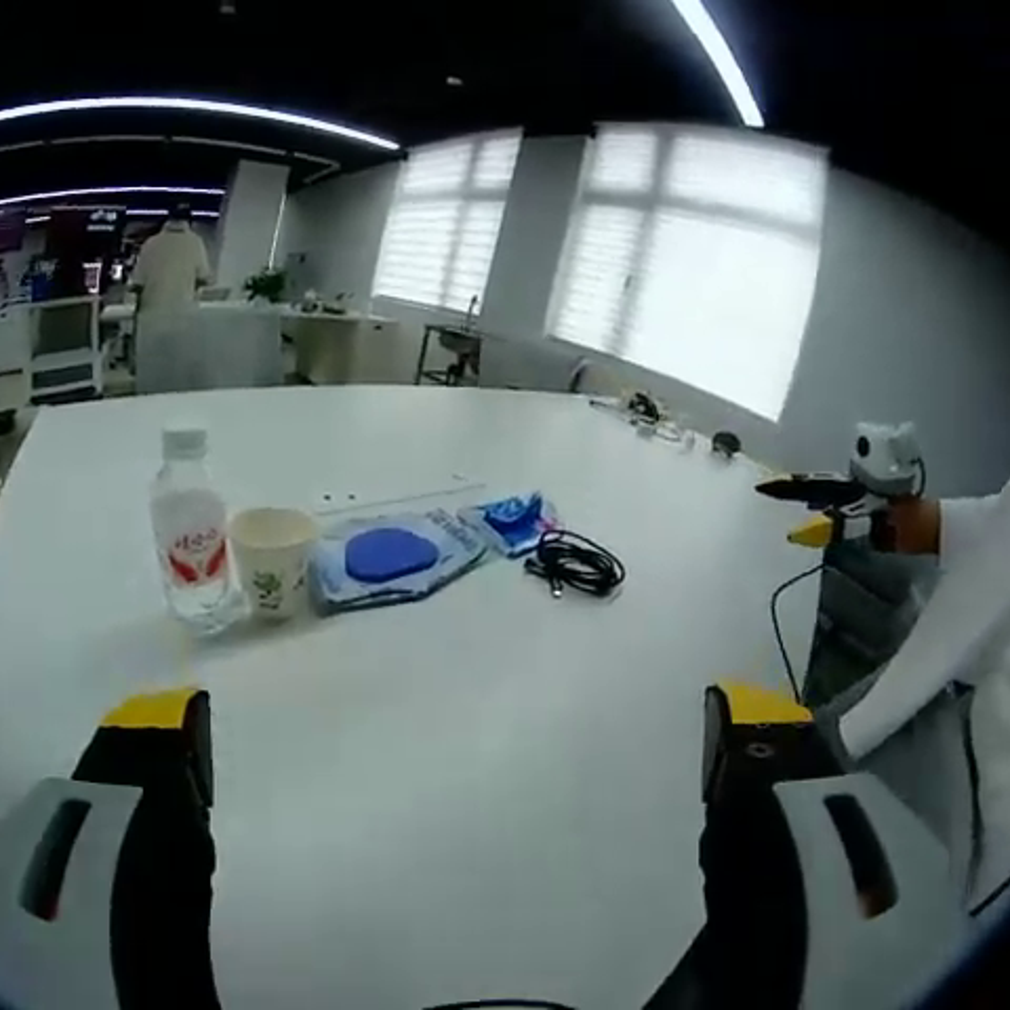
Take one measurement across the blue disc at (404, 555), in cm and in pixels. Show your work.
Physical span ≈ 10.3 cm
Edge pixels: (346, 555), (438, 555)
Span in pixels = 438 − 346 = 92 px
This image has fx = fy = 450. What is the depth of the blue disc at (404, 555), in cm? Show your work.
Depth = focal length × physical span / span in pixels = 450 × 10.3 / 92 = 50.4 cm
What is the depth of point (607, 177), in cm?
236.4
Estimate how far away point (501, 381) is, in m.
3.332
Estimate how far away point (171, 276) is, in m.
1.949
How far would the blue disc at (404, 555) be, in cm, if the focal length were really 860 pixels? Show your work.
Depth = focal length × physical span / span in pixels = 860 × 10.3 / 92 = 96.3 cm
